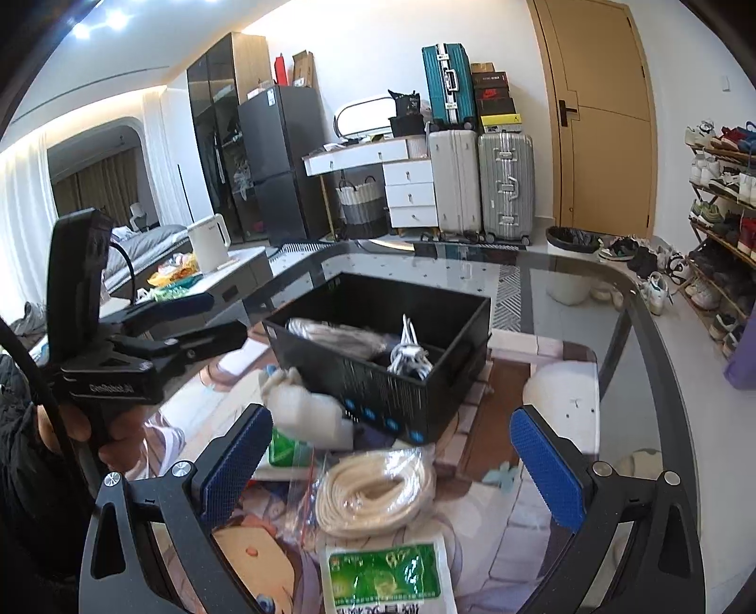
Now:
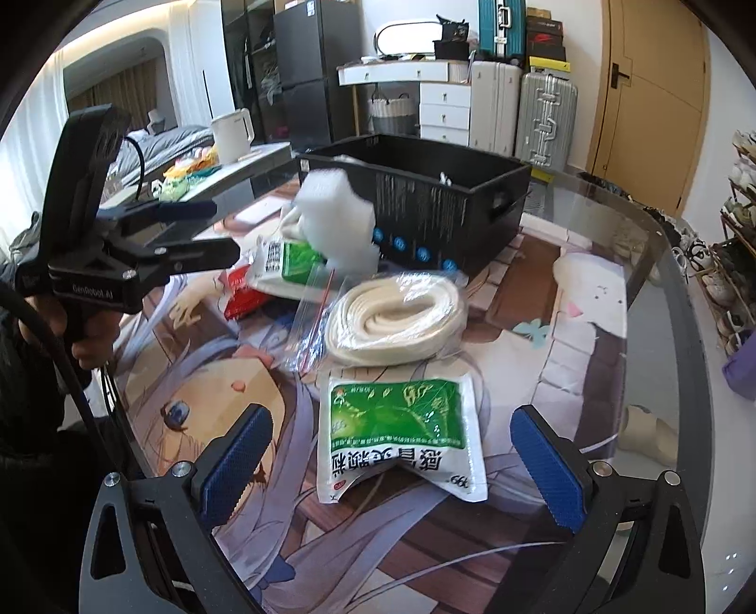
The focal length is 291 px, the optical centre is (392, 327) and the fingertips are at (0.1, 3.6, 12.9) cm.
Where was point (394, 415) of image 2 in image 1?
[380, 578]
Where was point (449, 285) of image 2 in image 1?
[416, 462]
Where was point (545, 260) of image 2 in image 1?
[514, 387]
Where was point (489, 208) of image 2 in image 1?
[447, 374]
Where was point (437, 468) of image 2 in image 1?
out of view
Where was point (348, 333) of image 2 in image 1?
[335, 514]
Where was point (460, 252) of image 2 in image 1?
[424, 420]
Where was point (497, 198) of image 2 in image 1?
[456, 357]
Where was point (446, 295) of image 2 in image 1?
[414, 475]
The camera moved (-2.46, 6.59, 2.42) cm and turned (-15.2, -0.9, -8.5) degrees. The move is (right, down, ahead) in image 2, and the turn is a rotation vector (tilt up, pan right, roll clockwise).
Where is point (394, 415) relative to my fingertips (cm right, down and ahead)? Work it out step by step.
Same point in image 1: (380, 578)
Lens distortion: too large to triangulate
Depth ≈ 13.1 cm
Right of the camera = (x − centre x) × depth ÷ focal length = (394 − 392) × 13.1 ÷ 291 = 0.1 cm
Down from the camera = (y − centre y) × depth ÷ focal length = (415 − 327) × 13.1 ÷ 291 = 4.0 cm
From the fingertips = (right, down, depth) − fingertips = (0.1, 4.0, 13.1) − (0.1, 3.6, 12.9) = (0.0, 0.4, 0.2) cm
Between the fingers? yes
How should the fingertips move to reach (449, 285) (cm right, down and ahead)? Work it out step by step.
Same point in image 1: (416, 462)
Lens distortion: too large to triangulate
Depth ≈ 16.9 cm
Right of the camera = (x − centre x) × depth ÷ focal length = (449 − 392) × 16.9 ÷ 291 = 3.3 cm
Down from the camera = (y − centre y) × depth ÷ focal length = (285 − 327) × 16.9 ÷ 291 = -2.4 cm
From the fingertips = (right, down, depth) − fingertips = (3.3, -2.4, 16.9) − (0.1, 3.6, 12.9) = (3.2, -6.0, 4.0) cm
Between the fingers? no
